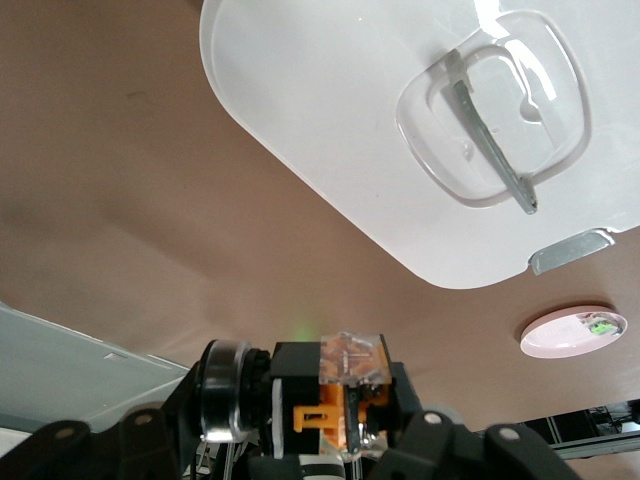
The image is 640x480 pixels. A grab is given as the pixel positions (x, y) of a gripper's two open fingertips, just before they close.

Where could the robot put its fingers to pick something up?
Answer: [[467, 157], [515, 129]]

